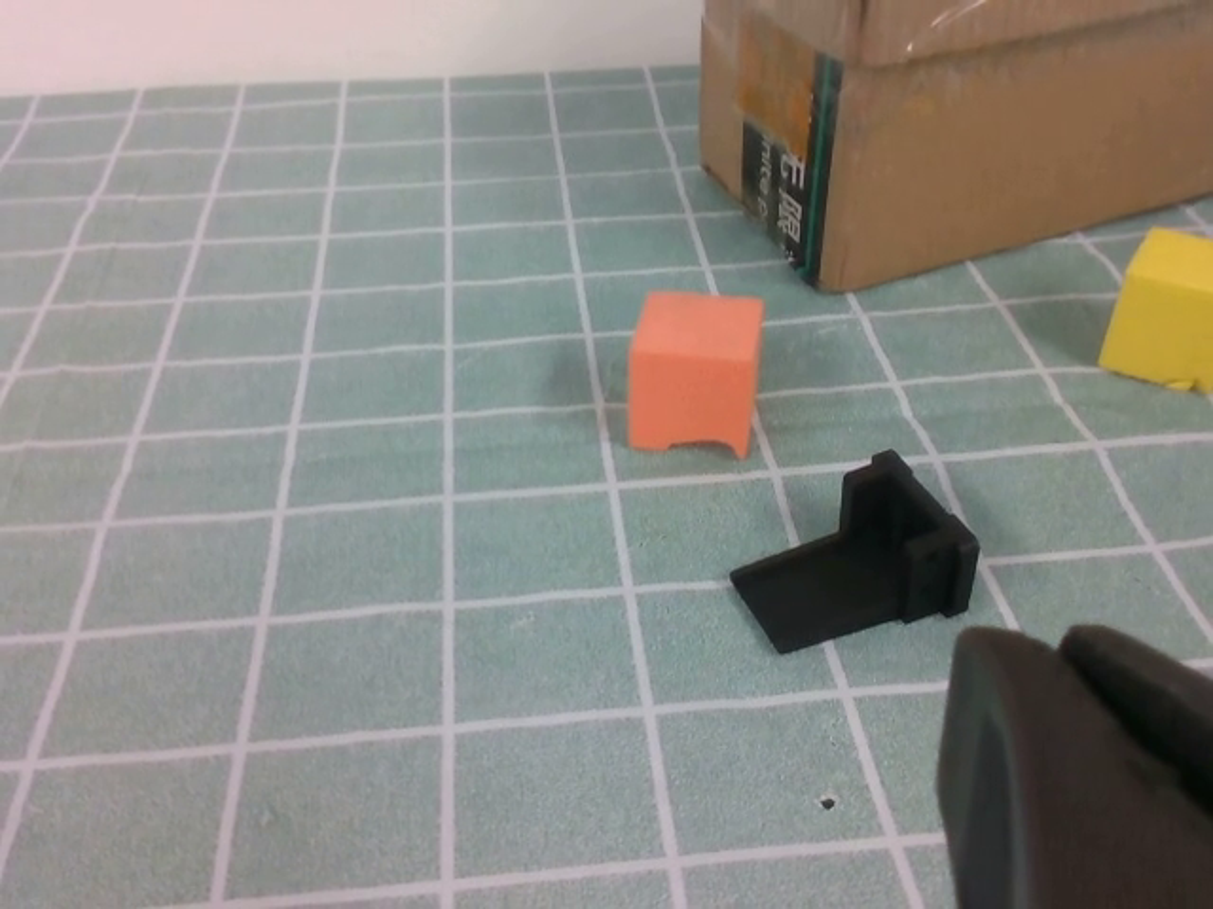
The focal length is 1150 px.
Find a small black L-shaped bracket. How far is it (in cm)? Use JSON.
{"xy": [863, 553], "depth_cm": 30.9}
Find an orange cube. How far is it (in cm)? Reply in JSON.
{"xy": [696, 370], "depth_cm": 32.9}
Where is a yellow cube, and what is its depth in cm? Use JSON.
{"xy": [1160, 309], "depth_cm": 35.5}
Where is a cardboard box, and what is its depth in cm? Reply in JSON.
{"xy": [948, 133], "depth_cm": 38.3}
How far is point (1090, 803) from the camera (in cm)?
7.5
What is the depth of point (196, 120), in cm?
54.1
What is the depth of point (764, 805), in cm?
25.8
